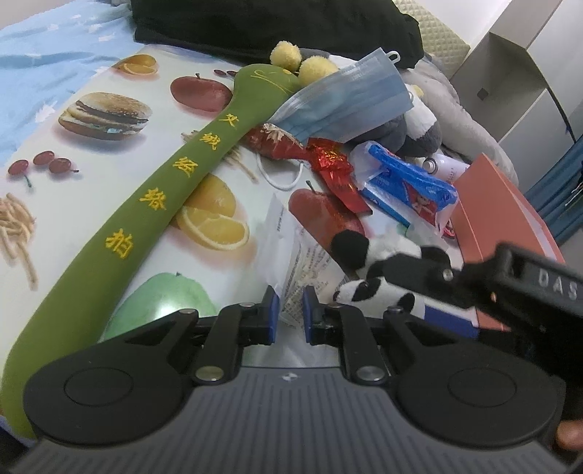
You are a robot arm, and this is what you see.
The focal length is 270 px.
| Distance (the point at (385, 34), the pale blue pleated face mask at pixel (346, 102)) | 0.307 meters |
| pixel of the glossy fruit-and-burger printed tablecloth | (91, 153) |
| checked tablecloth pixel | no checked tablecloth visible |
